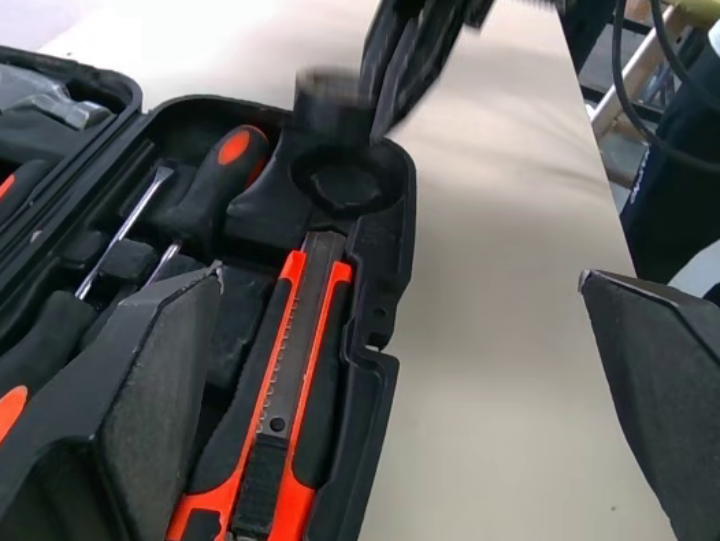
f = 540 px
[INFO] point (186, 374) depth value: 8 centimeters.
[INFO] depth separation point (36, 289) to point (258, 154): 8 centimeters.
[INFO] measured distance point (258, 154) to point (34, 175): 10 centimeters.
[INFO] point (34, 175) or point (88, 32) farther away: Point (88, 32).
